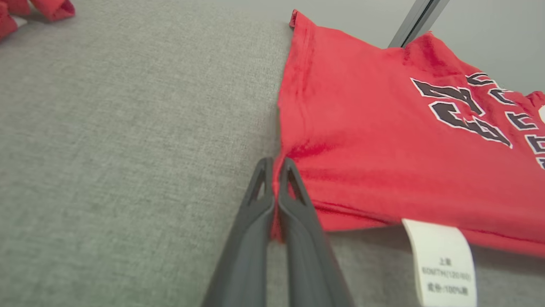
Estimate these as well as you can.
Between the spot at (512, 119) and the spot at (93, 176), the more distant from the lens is the spot at (512, 119).
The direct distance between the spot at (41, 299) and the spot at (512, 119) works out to 34.3 cm.
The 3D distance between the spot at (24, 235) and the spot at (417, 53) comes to 33.7 cm.
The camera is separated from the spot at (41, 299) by 8.4 cm.
